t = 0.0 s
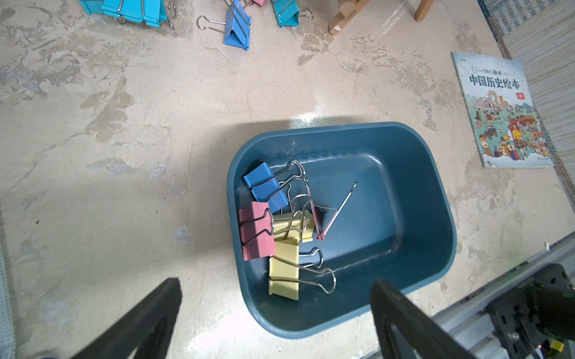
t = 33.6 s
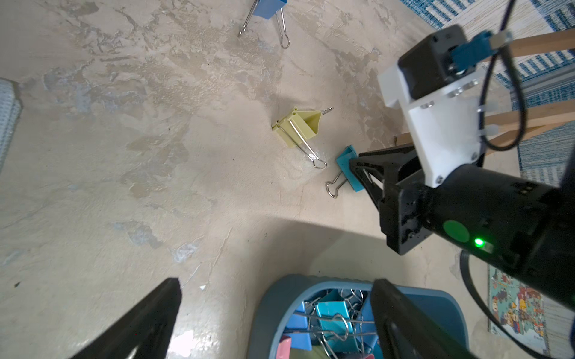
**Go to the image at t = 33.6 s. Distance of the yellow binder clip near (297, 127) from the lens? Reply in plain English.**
The estimated depth of the yellow binder clip near (297, 127) from the camera is 0.208 m.

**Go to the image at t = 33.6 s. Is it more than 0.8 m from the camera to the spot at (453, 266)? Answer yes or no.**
no

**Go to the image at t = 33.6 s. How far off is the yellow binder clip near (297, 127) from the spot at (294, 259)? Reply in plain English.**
A string stretched from the spot at (294, 259) to the yellow binder clip near (297, 127) would measure 0.132 m.

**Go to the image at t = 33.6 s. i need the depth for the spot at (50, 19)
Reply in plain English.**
From where the picture was taken, the spot at (50, 19) is about 0.159 m away.

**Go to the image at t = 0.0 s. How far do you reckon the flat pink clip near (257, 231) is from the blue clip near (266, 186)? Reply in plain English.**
Measured in 3D, the distance from the flat pink clip near (257, 231) to the blue clip near (266, 186) is 0.047 m.

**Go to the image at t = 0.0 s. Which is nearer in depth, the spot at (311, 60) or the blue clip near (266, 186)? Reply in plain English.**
Between the spot at (311, 60) and the blue clip near (266, 186), the one more in the foreground is the blue clip near (266, 186).

